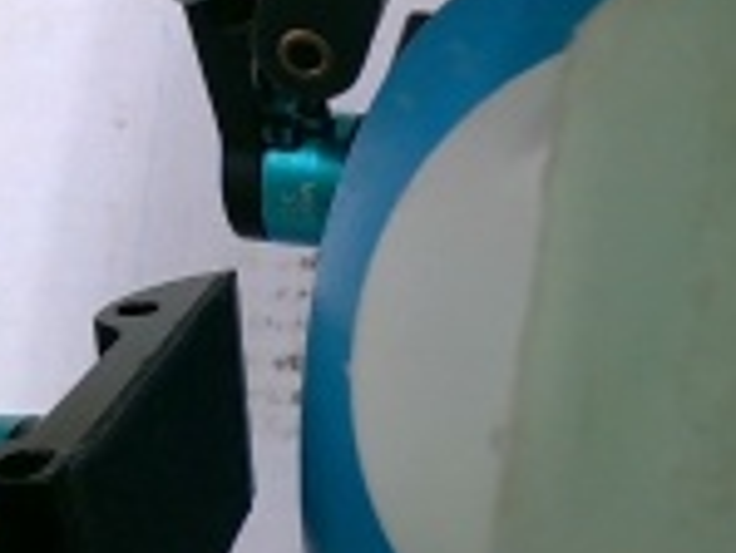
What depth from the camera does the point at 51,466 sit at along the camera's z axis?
0.078 meters

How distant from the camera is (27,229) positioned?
38.1cm

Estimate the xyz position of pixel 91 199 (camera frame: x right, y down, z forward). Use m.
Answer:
(-0.092, -0.026, 0.380)

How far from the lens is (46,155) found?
15.12 inches

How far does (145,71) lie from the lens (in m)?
0.384

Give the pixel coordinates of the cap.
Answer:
[694, 323]

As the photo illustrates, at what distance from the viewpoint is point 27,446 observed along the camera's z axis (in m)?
0.083

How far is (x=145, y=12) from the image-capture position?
38.7 cm

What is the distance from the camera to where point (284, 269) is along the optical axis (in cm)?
36.9

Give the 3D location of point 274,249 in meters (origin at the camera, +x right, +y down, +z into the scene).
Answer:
(-0.030, -0.009, 0.370)

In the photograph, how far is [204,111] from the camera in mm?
380

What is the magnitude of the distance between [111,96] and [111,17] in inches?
1.10
